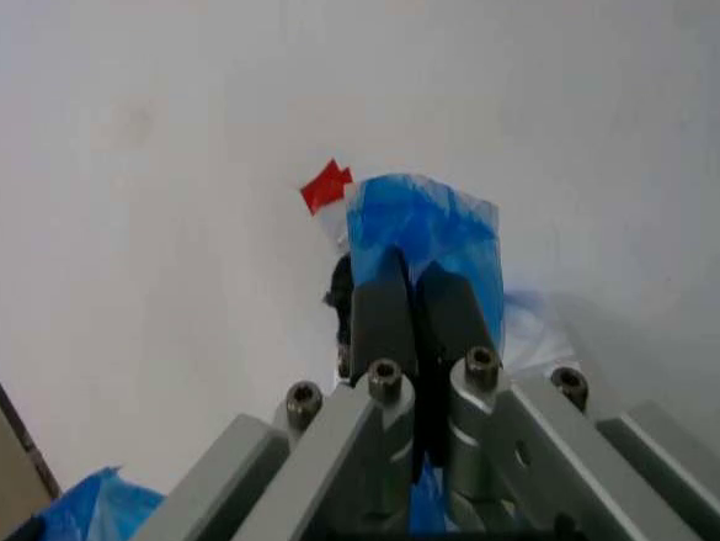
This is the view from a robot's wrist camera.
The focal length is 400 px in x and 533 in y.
1. I want to know how far the spot at (106, 191) is from the camera. (Unit: millimeters)
542
2. I wonder if the spot at (480, 162) is further away from the camera than the spot at (67, 245).
Nope
3. Determine whether the spot at (86, 96) or the spot at (592, 104) is closer to the camera.
spot at (592, 104)
4. Compare the spot at (292, 346) with the spot at (715, 72): which one is closer to the camera?
spot at (715, 72)
5. Taking depth into account, what's the distance between the spot at (592, 104) and the spot at (292, 346), in millimeters?
366
